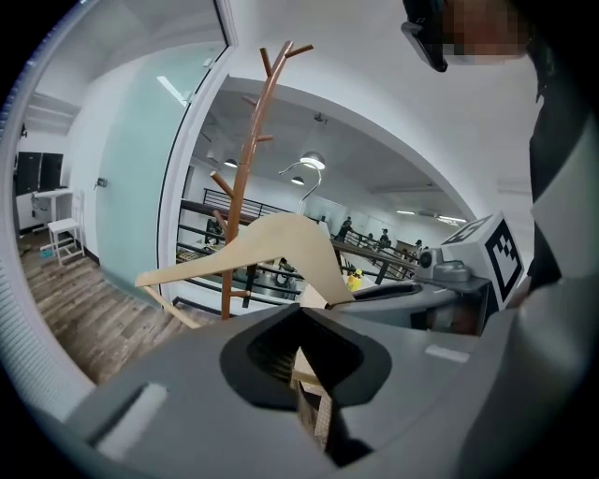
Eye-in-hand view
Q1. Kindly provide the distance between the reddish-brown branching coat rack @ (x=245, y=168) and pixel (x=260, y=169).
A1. ~671.0 cm.

